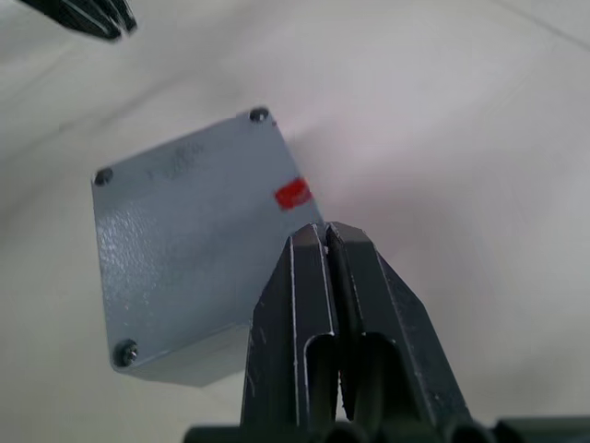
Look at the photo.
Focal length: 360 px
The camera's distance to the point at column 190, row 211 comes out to five inches.
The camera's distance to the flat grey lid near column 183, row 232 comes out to four inches.
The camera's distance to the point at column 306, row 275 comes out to three inches.
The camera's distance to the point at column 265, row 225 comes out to four inches.
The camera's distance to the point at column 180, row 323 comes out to four inches.
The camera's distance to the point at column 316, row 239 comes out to four inches.
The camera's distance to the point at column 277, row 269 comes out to three inches.
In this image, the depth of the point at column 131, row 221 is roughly five inches.
